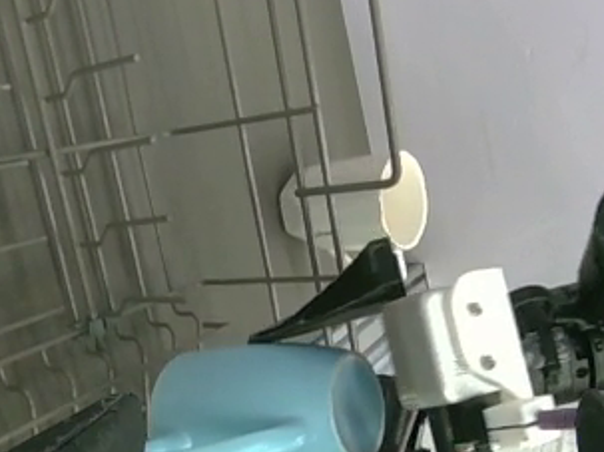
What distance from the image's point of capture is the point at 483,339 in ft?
0.904

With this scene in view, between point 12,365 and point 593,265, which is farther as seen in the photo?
point 12,365

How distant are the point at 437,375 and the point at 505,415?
0.030 metres

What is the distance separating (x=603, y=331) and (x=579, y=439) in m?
0.210

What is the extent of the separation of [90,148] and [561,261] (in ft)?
1.713

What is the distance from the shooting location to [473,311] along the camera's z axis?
280 millimetres

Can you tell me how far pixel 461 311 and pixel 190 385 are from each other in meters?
0.181

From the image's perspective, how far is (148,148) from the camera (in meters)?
0.578

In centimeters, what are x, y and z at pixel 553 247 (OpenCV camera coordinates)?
(27.1, 2.4, 82.7)

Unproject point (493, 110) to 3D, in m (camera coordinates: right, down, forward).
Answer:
(0.200, -0.119, 0.817)

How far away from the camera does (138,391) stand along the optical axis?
0.551 m

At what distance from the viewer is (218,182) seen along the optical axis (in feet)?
2.098

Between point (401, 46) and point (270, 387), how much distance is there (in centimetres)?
55.2

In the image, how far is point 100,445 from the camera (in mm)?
124

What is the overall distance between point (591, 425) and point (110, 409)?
8.4 cm

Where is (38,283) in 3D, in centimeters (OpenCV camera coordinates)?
(-16.4, 3.7, 49.5)

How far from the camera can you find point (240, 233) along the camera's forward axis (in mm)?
657

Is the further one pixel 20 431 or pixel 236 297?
pixel 236 297

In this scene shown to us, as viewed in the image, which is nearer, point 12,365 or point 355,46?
point 12,365

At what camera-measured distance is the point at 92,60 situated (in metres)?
0.542

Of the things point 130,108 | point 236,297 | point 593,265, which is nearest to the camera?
point 593,265

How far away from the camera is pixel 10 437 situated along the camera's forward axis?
1.525 feet

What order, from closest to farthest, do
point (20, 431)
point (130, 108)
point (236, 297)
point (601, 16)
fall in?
1. point (20, 431)
2. point (130, 108)
3. point (236, 297)
4. point (601, 16)
